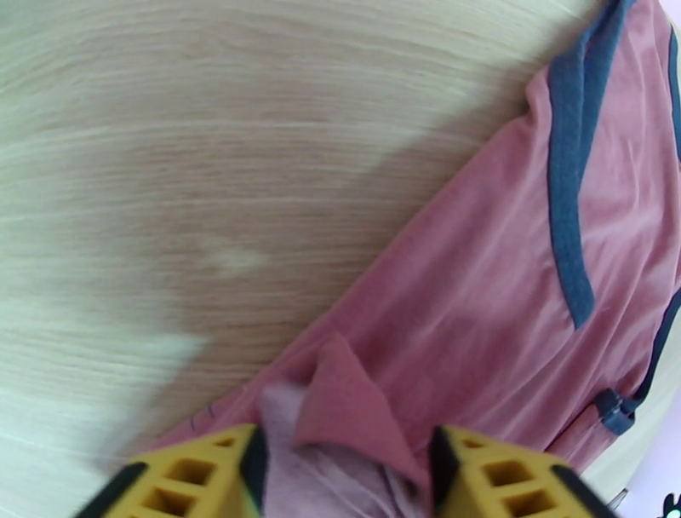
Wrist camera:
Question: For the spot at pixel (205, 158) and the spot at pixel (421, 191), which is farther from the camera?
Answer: The spot at pixel (421, 191)

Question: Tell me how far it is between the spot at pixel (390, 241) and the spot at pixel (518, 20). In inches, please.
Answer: 4.7 in

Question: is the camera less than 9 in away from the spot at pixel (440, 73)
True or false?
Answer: True

